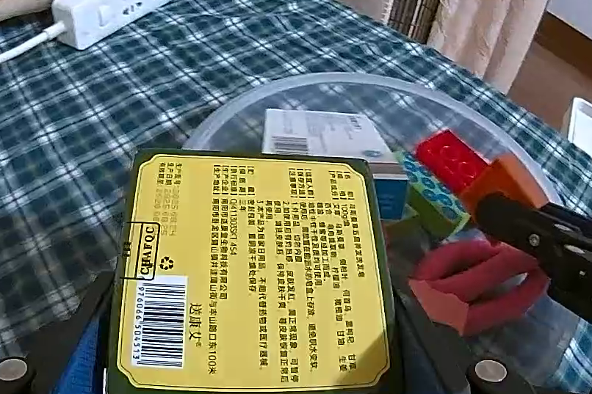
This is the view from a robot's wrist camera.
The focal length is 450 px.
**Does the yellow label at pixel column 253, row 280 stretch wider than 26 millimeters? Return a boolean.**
true

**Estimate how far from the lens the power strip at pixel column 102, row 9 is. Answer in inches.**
about 14 inches

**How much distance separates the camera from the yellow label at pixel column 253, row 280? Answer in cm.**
about 10 centimeters

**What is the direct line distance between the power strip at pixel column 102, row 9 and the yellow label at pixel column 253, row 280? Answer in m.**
about 0.33 meters

